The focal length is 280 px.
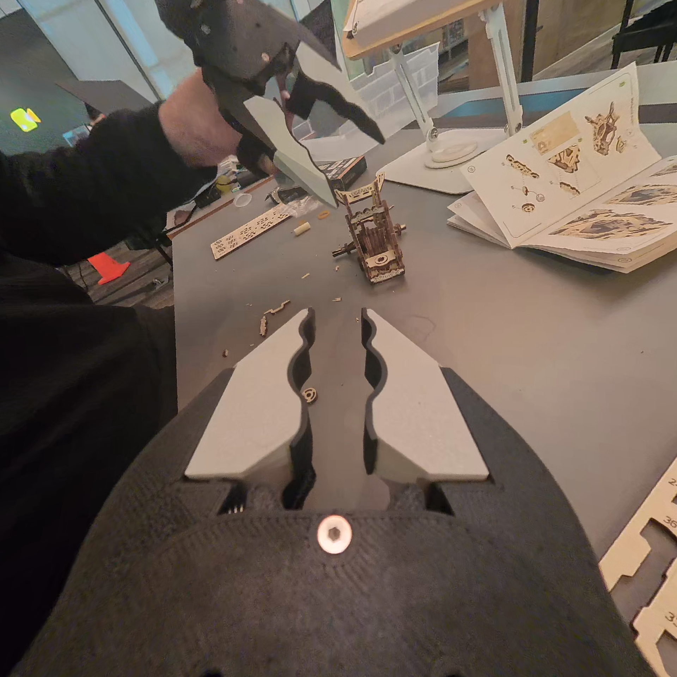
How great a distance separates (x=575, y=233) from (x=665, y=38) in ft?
6.284

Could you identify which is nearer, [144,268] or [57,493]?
[57,493]

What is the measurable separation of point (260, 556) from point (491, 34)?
1.459ft

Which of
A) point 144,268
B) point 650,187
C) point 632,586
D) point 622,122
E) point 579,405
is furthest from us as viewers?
point 144,268

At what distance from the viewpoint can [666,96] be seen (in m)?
0.330

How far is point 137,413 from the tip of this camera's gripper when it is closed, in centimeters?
23.5

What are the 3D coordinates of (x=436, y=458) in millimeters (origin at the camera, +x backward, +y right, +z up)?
(-66, 23, -28)

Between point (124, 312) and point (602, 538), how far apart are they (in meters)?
0.424

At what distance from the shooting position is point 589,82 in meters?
0.435

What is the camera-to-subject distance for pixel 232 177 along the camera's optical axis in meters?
0.835

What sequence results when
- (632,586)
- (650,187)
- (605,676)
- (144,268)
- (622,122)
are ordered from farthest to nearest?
1. (144,268)
2. (622,122)
3. (650,187)
4. (632,586)
5. (605,676)

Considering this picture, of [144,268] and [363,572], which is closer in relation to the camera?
[363,572]

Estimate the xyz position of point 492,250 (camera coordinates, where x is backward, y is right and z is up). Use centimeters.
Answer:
(-26.0, 14.1, 8.1)

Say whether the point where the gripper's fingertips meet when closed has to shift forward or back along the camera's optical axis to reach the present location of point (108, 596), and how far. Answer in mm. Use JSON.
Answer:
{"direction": "back", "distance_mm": 108}

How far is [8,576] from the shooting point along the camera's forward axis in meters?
0.177

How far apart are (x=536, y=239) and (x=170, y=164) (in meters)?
0.352

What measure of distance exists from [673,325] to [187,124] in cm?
39.7

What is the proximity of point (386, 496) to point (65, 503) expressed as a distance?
0.226 m

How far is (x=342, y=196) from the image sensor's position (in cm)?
25.5

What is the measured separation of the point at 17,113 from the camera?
243.0cm

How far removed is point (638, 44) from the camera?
1.256 meters

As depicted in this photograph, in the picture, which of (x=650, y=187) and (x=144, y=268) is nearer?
(x=650, y=187)

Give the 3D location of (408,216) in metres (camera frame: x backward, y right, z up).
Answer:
(-0.360, 0.089, 0.155)

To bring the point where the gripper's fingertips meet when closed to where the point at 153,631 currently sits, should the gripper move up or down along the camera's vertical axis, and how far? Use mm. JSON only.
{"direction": "down", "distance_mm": 55}

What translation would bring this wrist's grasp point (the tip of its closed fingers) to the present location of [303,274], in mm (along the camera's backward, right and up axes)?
(-204, -45, 65)

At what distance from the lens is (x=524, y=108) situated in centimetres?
45.8

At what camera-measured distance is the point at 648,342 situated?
162 mm
